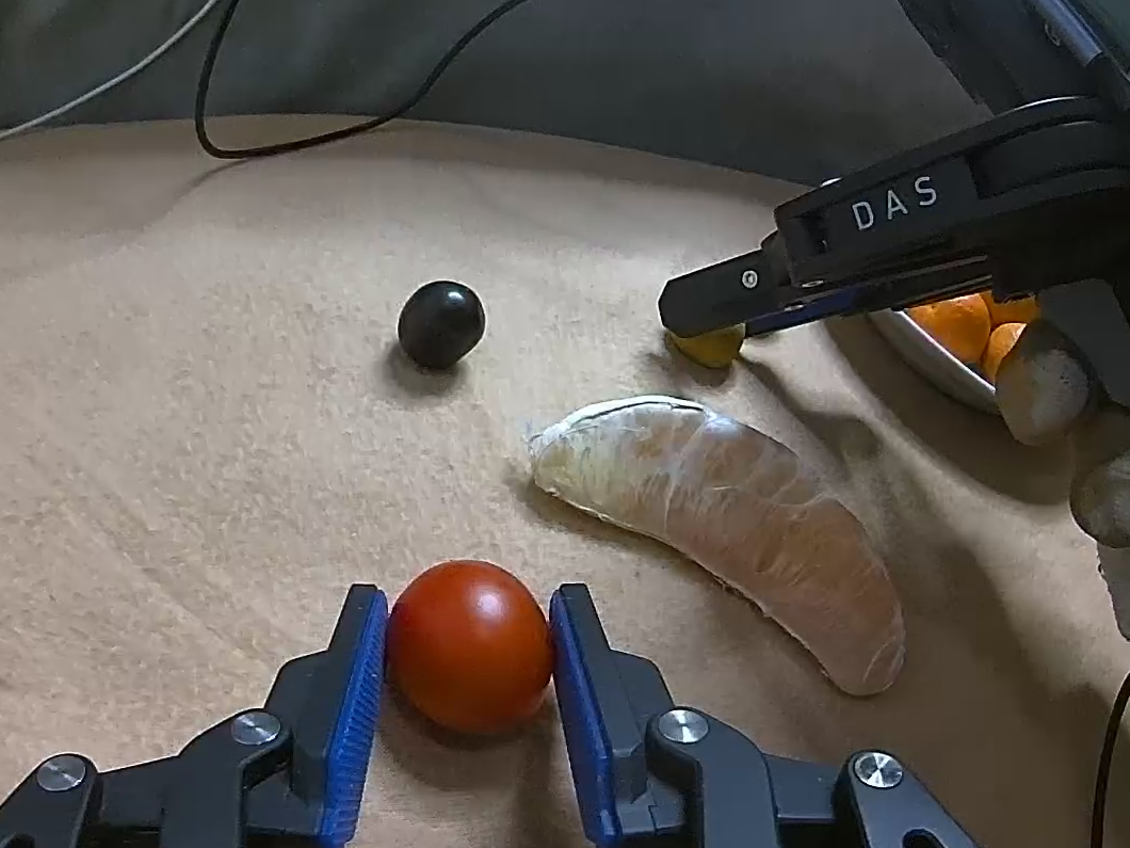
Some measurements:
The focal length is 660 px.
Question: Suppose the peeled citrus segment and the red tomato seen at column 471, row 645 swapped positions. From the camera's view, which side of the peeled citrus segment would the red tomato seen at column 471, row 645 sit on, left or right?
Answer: right

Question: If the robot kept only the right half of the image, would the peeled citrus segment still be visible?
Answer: yes

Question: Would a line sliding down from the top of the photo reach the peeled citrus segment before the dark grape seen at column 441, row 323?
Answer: no

